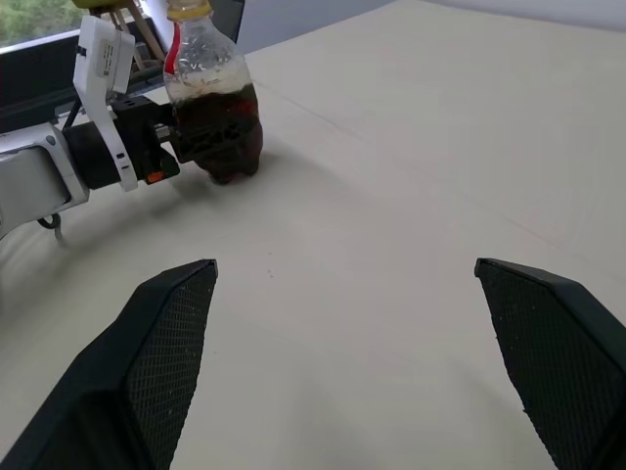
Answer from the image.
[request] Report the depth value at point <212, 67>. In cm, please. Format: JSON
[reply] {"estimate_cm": 29}
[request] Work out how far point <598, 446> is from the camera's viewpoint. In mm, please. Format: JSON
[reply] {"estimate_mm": 61}
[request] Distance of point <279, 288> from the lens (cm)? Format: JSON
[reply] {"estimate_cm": 26}
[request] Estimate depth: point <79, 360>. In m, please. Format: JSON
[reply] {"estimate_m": 0.06}
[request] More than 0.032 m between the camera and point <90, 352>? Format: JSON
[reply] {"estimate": true}
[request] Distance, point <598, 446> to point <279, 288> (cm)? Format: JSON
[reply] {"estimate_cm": 21}
